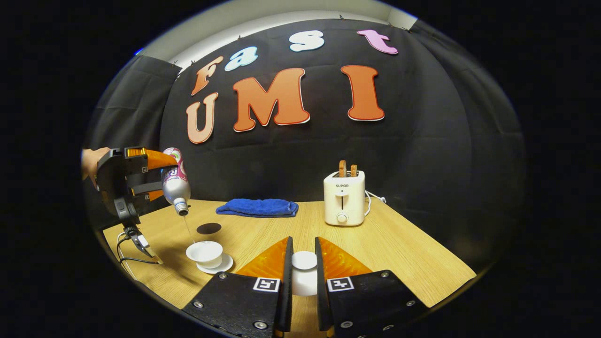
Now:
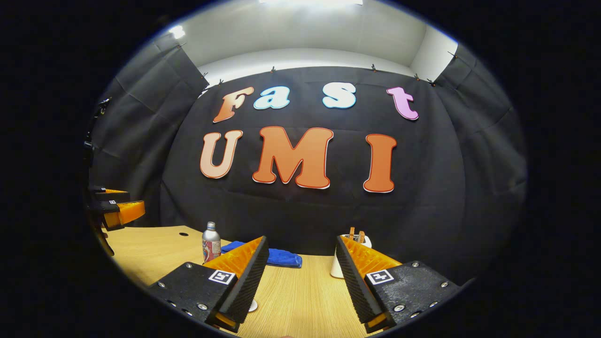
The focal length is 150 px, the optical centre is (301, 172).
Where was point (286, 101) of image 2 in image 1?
[255, 57]
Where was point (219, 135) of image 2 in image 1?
[198, 103]
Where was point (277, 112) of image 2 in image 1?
[247, 68]
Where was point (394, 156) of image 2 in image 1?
[377, 84]
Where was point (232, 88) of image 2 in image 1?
[203, 64]
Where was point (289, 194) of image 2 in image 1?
[271, 136]
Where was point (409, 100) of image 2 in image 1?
[385, 39]
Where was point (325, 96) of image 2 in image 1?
[292, 43]
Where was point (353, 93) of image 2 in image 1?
[321, 36]
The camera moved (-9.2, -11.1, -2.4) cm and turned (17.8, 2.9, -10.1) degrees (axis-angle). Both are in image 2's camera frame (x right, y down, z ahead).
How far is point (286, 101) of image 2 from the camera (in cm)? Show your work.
In image 1: (255, 57)
Lens distortion: too large to triangulate
Depth by eye ≈ 78.2 cm
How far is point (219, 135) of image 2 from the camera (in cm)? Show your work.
In image 1: (198, 103)
Lens distortion: too large to triangulate
Depth by eye ≈ 80.1 cm
